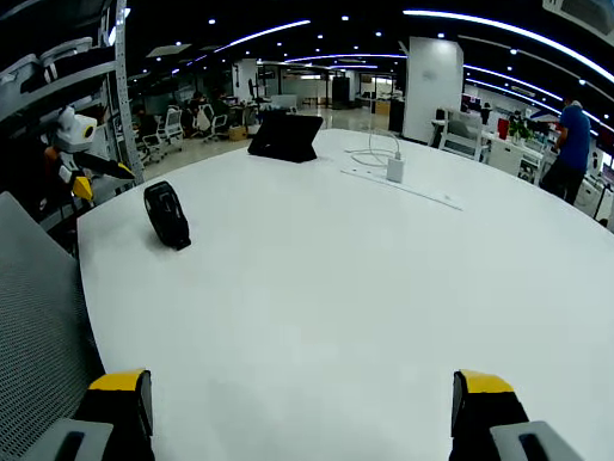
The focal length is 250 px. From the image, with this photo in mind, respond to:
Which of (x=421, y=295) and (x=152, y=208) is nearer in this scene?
(x=421, y=295)

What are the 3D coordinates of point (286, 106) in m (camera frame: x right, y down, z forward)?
(-0.427, -2.737, 5.111)

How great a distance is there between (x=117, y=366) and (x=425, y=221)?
0.480m

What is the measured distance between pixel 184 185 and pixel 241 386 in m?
0.528

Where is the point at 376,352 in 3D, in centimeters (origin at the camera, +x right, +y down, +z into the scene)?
(6.4, 10.7, 20.0)

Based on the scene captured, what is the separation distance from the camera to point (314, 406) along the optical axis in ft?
0.521

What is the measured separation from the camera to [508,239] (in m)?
0.365

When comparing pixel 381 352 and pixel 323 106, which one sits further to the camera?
pixel 323 106

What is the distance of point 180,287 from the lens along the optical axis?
0.271 meters

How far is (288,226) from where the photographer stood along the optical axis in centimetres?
38.7

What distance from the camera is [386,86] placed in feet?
18.040

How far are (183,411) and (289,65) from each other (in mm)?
6985

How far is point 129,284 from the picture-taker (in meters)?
0.271

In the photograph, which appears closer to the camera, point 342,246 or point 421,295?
point 421,295

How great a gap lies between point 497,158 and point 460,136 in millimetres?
600

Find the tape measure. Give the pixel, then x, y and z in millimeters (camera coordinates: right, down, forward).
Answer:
[166,215], at (-201, -26, 325)

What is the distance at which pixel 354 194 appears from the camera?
0.495 metres

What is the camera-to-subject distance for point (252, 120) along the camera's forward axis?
4.794 m
